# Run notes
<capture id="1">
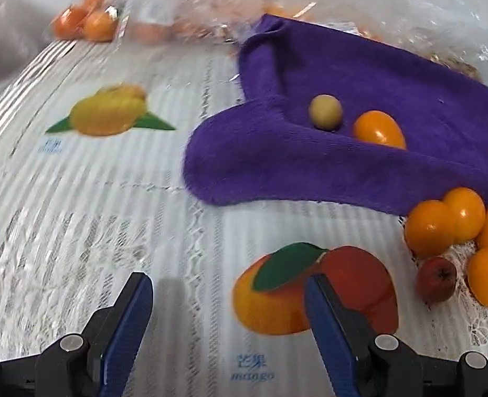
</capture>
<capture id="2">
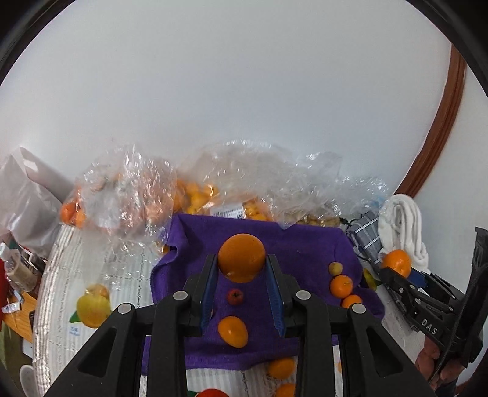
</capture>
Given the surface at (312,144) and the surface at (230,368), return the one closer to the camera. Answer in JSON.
{"estimate": "surface at (230,368)"}
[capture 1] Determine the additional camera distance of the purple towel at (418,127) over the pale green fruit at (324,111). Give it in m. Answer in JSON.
{"estimate_m": 0.045}
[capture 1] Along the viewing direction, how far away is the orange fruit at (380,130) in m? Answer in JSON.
{"estimate_m": 0.188}
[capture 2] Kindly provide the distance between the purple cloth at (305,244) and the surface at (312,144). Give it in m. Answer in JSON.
{"estimate_m": 0.211}
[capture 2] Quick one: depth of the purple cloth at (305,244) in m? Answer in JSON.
{"estimate_m": 0.337}
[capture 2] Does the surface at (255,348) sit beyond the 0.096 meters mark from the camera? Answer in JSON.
{"estimate": true}
